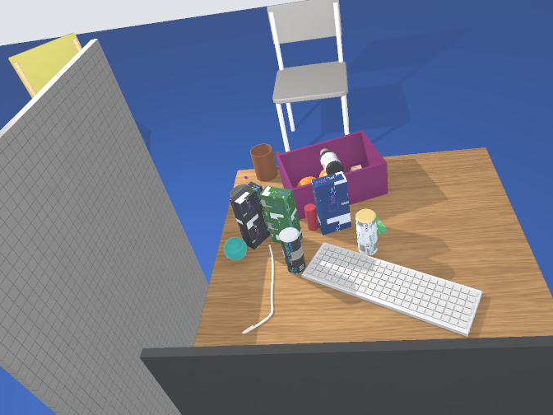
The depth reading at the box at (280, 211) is 1.22 metres.
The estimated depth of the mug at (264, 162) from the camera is 1.51 metres.
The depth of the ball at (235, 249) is 1.26 metres.
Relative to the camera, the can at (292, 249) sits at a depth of 1.16 metres.
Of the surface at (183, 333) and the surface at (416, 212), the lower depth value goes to the surface at (416, 212).
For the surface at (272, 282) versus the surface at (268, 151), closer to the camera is the surface at (272, 282).
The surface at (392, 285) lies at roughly 1.12 metres from the camera.
